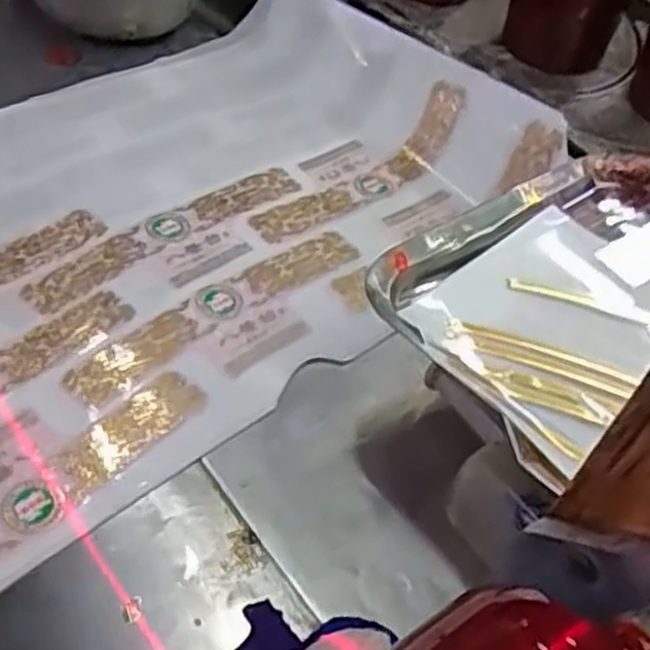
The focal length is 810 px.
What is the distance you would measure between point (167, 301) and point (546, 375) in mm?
196

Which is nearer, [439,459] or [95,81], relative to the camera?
[439,459]

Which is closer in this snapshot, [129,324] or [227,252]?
[129,324]

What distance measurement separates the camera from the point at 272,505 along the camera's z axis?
363mm

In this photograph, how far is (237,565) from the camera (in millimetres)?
337

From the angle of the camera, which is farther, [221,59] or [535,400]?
[221,59]

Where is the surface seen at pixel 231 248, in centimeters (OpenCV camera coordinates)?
(-5.4, -4.4, 46.5)

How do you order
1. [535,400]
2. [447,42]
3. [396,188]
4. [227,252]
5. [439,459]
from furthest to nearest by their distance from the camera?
[447,42] → [396,188] → [227,252] → [439,459] → [535,400]

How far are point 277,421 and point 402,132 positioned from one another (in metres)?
0.251

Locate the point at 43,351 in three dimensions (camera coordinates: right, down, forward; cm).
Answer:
(-13.9, 1.3, 39.2)

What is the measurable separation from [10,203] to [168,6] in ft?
0.659

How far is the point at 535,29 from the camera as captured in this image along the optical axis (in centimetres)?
62.0

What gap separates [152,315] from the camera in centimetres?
41.9

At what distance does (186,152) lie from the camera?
533 millimetres

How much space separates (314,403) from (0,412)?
14.9cm

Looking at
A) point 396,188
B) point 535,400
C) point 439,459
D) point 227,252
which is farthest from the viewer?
point 396,188

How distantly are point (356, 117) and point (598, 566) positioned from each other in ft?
1.285

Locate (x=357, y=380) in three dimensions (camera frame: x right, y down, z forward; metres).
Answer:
(0.016, 0.029, 0.418)

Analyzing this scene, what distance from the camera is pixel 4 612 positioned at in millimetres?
306

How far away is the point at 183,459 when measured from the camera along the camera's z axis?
367 millimetres

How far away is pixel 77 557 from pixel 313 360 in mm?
156

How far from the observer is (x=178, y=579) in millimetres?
327

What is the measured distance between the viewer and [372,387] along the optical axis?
41.7 centimetres
